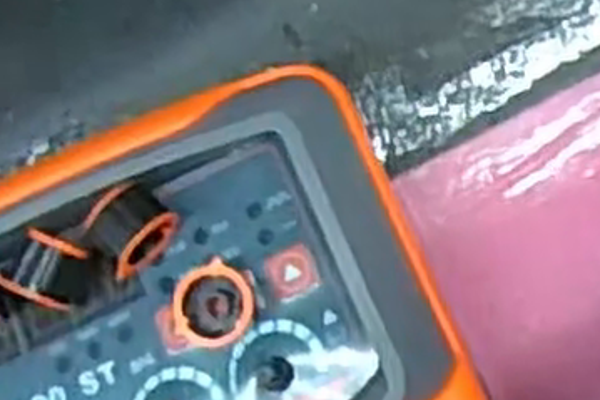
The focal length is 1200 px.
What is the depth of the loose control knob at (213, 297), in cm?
35.5
